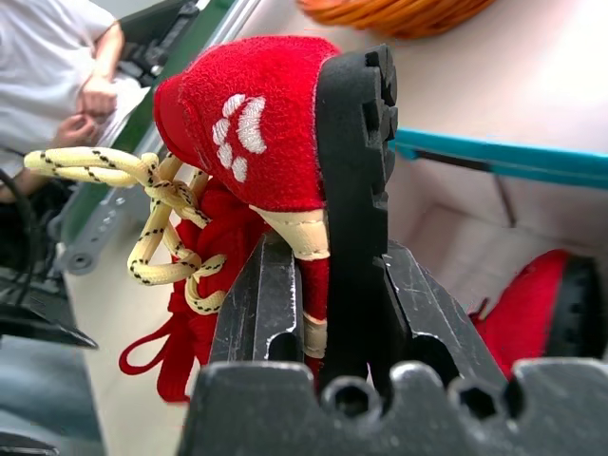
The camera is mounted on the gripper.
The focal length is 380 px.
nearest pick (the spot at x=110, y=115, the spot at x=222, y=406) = the spot at x=222, y=406
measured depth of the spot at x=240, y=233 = 102 mm
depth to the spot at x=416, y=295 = 67 mm
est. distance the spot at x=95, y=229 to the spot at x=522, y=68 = 433 mm
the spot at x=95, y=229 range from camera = 422 mm
